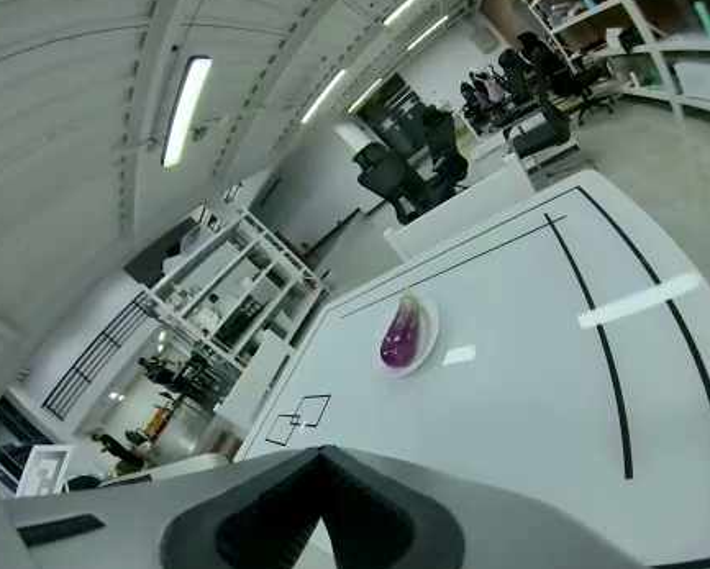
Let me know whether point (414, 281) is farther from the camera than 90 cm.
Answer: No
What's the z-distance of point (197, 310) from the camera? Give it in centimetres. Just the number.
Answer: 271
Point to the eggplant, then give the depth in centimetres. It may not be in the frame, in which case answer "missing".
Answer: (400, 336), 33 cm
